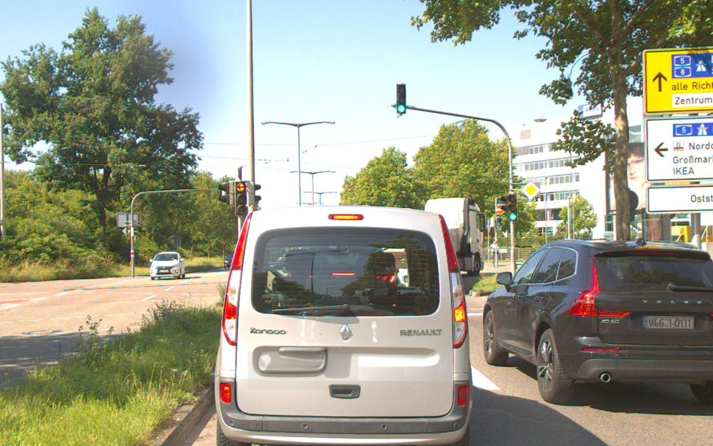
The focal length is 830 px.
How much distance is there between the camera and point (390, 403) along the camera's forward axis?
529cm

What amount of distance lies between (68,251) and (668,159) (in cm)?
4446

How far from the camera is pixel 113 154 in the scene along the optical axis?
219ft

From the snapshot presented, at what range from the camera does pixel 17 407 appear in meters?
6.36

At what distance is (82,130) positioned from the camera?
67568 mm

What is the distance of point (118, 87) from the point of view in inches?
2658

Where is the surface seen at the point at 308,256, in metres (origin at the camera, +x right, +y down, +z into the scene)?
(-0.40, 0.27, 7.05)

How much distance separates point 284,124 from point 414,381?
55.4m

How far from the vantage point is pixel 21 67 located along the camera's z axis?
73.9 meters

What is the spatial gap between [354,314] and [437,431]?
0.90 metres

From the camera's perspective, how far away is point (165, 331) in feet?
42.1

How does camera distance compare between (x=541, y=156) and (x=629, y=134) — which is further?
(x=541, y=156)

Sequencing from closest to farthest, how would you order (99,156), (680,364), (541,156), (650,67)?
(680,364)
(650,67)
(541,156)
(99,156)

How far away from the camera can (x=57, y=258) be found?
164 ft

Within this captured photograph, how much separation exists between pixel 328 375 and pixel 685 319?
3.99 m

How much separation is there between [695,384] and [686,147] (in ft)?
29.1

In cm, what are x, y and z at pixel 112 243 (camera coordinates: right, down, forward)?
(-2255, 185, 7619)

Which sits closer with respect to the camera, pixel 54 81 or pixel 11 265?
pixel 11 265

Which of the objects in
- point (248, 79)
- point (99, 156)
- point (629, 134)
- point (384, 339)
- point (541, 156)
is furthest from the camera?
point (99, 156)

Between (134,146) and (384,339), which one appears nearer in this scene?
(384,339)

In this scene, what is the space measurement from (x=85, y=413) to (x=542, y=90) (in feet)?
53.3

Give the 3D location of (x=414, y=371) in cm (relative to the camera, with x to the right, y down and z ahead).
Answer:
(37, 91, 532)

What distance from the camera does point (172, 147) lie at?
244 feet
